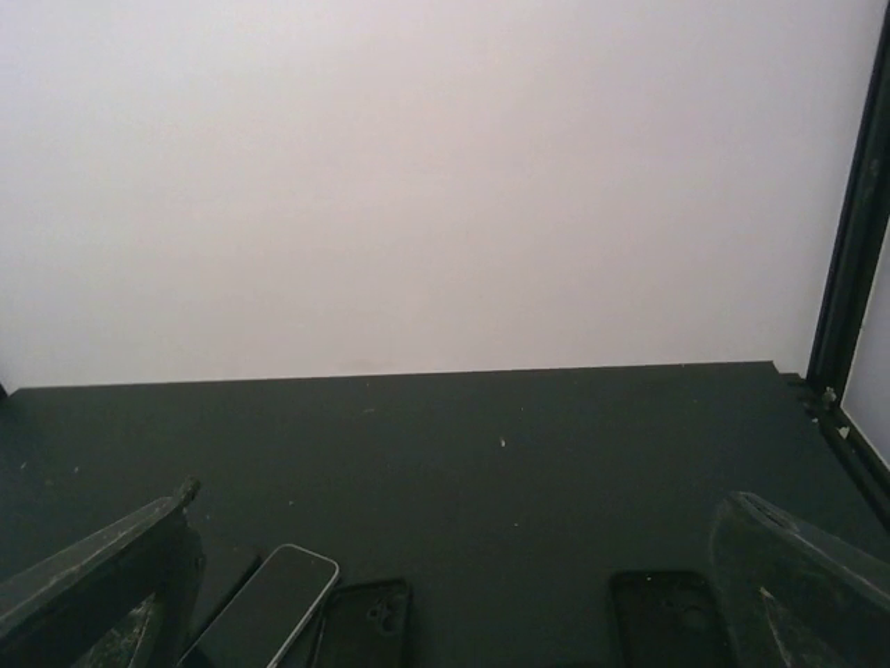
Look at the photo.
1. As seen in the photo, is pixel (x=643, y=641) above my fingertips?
No.
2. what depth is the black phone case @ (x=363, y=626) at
About 414 millimeters.
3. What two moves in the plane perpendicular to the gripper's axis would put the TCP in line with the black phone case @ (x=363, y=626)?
Left by 65 millimeters, down by 309 millimeters.
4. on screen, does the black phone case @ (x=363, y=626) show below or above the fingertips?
Below.
